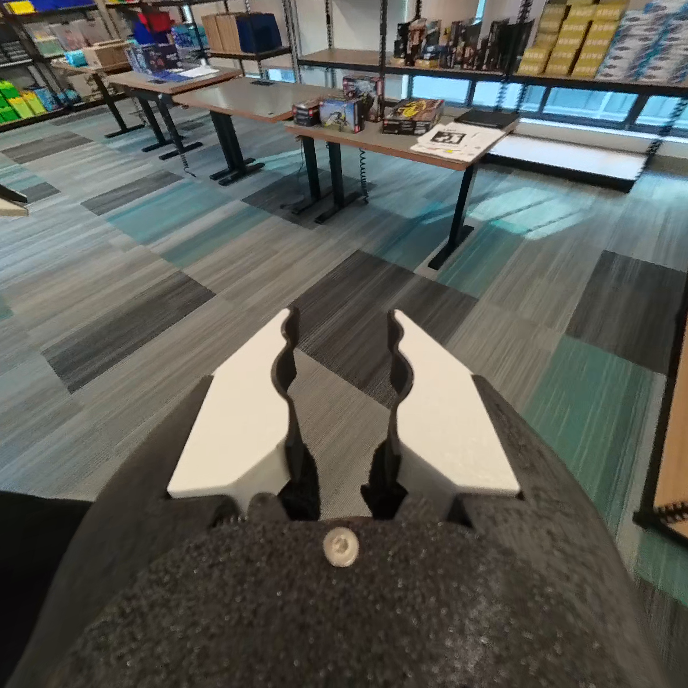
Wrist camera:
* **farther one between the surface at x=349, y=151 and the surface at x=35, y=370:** the surface at x=349, y=151
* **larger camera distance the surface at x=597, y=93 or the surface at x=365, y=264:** the surface at x=597, y=93
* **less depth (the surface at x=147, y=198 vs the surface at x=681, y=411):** the surface at x=681, y=411
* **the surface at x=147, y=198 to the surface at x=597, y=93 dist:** 4.41 meters
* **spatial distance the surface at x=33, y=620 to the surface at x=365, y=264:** 2.05 meters
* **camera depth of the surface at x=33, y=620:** 0.19 meters
